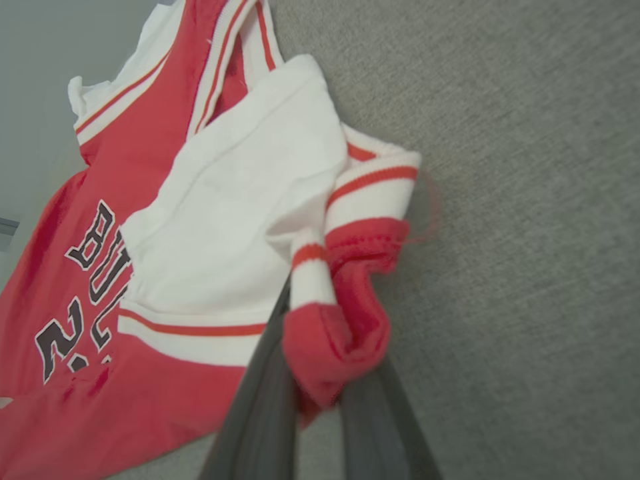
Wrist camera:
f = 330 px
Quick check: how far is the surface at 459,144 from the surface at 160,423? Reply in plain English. About 16.5 cm, straight-line.
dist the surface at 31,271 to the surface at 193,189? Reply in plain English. Best guess: 24.2 cm.
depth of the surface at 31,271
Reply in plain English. Roughly 27.4 cm from the viewpoint.
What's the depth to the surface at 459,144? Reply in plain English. Approximately 10.1 cm.
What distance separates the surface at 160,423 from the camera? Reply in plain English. 14.3 cm or so.
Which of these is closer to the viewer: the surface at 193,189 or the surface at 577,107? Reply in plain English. The surface at 577,107 is closer to the camera.
